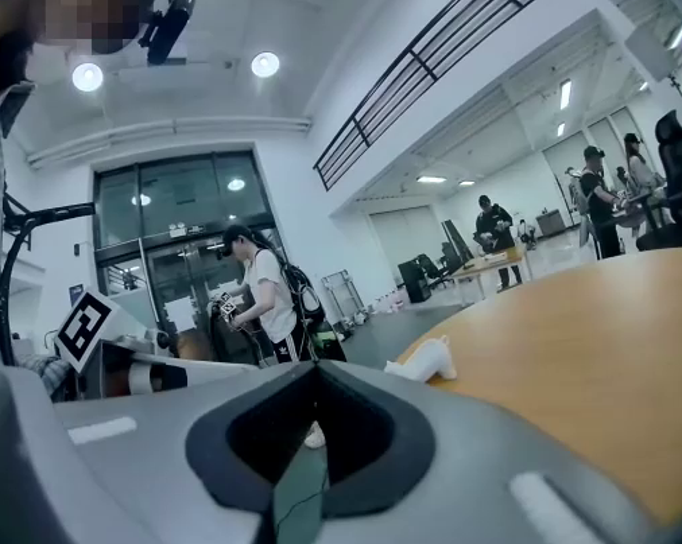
**Question:** Where in the image do you see the toy, and how far from the camera (in centimeters)?
**Answer:** (423,360), 43 centimetres

**Question:** Pick the farther one: the point at (295,160) or the point at (228,96).
**Answer:** point at (295,160)

**Question:** I want to know how far the point at (367,179) is from the camera. (Unit: centimeters) Number only.
**Answer:** 383

